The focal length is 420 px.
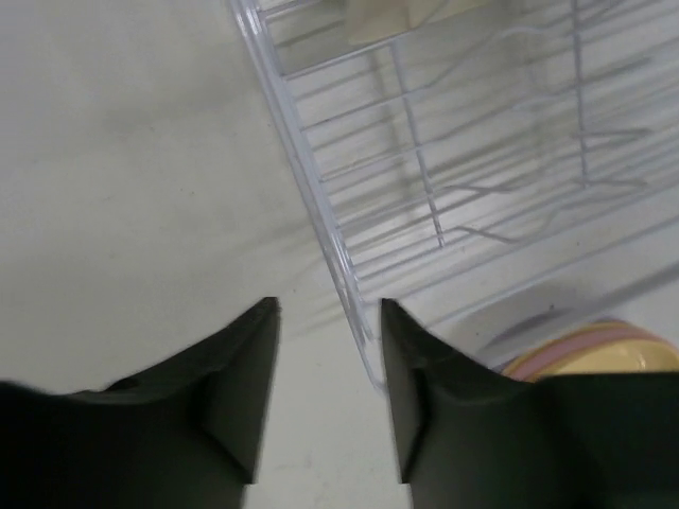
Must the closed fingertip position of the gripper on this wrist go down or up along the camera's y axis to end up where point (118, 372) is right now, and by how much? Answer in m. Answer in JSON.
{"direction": "down", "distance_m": 0.061}

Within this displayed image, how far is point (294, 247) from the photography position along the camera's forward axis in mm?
275

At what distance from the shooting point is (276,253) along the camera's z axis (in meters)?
0.274

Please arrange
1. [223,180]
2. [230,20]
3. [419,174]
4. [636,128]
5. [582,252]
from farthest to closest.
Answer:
[582,252], [636,128], [419,174], [223,180], [230,20]

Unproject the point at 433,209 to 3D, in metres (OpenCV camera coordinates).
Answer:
(0.063, -0.035, 0.287)

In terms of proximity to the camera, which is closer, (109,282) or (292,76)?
(292,76)

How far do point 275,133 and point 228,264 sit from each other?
0.291 ft

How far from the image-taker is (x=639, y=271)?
35.9cm

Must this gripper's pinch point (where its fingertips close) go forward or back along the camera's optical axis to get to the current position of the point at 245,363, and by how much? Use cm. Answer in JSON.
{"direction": "back", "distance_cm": 4.1}

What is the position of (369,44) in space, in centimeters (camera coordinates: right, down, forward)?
(1.5, -12.3, 23.4)

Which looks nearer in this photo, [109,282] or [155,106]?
[155,106]

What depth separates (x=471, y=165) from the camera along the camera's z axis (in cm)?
28.0

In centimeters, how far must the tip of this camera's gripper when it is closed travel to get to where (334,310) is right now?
15.5

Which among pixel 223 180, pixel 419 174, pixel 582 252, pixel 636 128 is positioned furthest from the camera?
pixel 582 252

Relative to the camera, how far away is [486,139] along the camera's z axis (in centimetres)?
27.5

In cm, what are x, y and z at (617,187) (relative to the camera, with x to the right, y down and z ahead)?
(21.1, -5.6, 31.5)

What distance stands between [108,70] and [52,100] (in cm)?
3.2

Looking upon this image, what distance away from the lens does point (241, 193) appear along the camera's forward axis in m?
0.252

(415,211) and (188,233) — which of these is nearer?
(188,233)

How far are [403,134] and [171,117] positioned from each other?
0.137 meters

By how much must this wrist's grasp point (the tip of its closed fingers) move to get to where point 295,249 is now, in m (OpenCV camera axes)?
(-0.025, -0.023, 0.126)

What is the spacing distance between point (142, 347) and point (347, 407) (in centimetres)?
16.7

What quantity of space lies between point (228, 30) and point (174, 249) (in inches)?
5.08

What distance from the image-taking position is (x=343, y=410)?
346mm

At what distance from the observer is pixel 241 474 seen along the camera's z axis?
103mm

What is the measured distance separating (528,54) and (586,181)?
10.8 centimetres

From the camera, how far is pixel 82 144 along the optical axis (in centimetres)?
22.1
